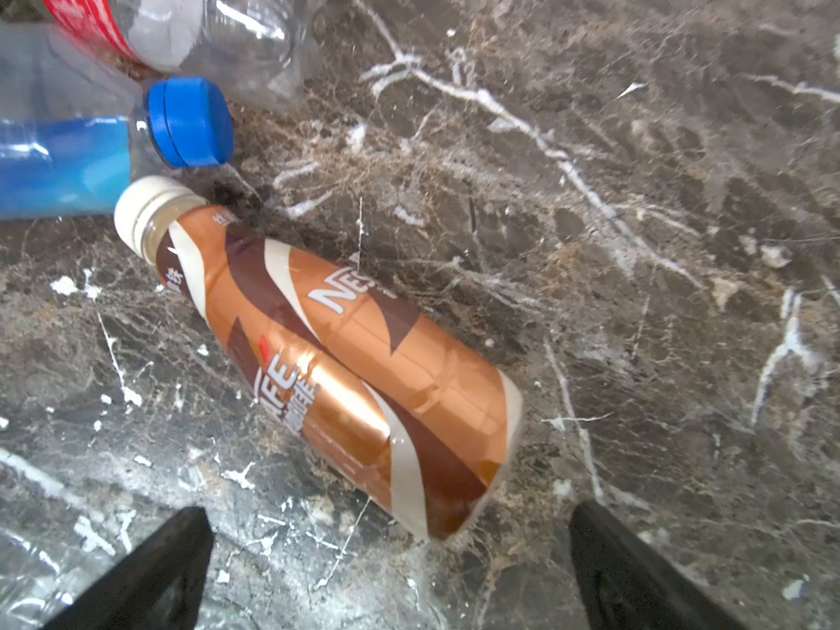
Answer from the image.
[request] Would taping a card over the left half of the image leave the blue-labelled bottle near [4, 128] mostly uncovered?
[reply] No.
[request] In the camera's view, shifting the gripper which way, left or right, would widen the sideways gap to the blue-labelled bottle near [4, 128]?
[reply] Right.
